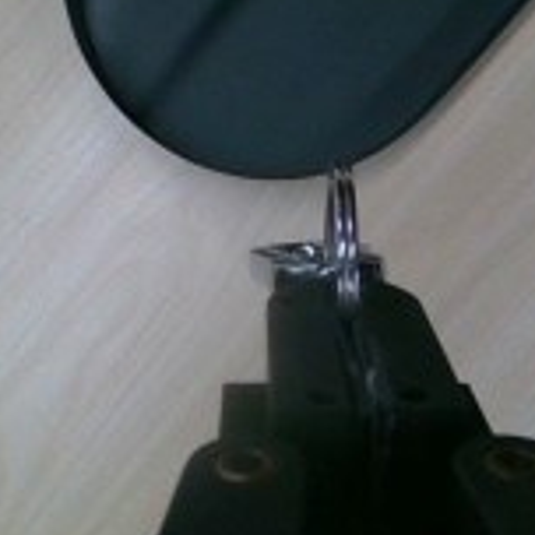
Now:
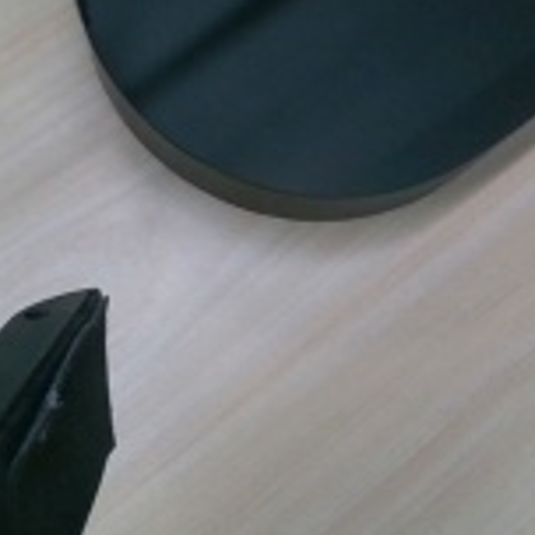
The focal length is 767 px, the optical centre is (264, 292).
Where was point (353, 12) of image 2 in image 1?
out of view
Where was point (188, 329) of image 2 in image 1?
[231, 280]
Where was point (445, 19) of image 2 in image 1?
out of view
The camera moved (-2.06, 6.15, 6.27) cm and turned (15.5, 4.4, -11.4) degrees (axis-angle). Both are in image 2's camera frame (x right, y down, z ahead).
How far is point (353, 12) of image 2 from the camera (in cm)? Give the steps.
Match in image 1: out of view, so can't triangulate
Depth by eye ≈ 25.3 cm
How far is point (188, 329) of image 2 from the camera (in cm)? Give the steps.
Match in image 1: (231, 280)
Lens distortion: small
Corrected for the turn = (231, 280) rotated by (-15.5, -4.4, 11.4) degrees = (152, 478)
Disparity in y = 478 - 329 = 149 px
Pixels from centre = 478 - 292 = 186 px
Depth = (focal length × move down - pixels from centre × move ahead) / disparity = (767 × 6.15 - 186 × 6.27) / 149 = (4717.05 - 1166.22) / 149 = 3550.83 / 149 = 23.8 cm
